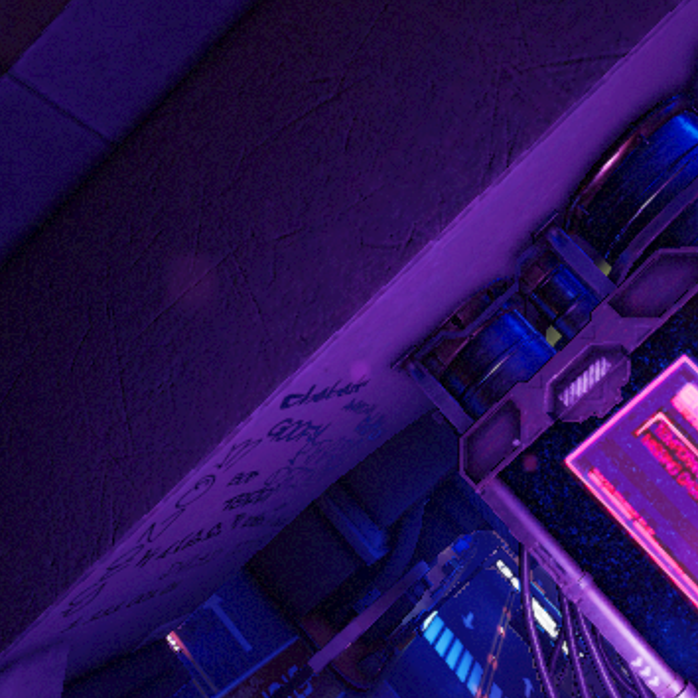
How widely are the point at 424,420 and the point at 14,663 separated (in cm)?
1763

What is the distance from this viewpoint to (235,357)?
19.1 feet

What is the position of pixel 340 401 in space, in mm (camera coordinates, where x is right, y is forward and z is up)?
(-57, 7050, -606)

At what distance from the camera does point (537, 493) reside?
5967mm

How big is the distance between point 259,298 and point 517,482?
301 cm

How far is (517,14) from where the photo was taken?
5459mm

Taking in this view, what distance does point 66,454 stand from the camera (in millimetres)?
6229

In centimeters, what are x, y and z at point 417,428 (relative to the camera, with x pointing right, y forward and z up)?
(262, 2319, -304)

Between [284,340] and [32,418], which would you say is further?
[32,418]

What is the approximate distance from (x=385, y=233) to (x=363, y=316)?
0.72 m

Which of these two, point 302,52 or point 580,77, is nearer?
point 580,77

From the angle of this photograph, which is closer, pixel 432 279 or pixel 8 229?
pixel 432 279

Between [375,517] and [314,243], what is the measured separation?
18.9 m

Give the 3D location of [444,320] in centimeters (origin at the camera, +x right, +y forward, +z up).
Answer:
(114, 729, 30)

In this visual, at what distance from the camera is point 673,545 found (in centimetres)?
538

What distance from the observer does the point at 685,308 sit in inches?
214

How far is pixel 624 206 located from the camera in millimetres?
6487

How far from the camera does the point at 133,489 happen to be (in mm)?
5963

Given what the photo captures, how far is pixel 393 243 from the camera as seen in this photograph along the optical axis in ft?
18.1

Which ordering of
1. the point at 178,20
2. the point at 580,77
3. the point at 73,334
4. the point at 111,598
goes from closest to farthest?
the point at 580,77
the point at 178,20
the point at 73,334
the point at 111,598

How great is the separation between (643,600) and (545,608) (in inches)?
725

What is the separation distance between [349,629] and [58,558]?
4996 mm

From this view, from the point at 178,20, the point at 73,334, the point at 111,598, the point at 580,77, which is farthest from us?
the point at 111,598
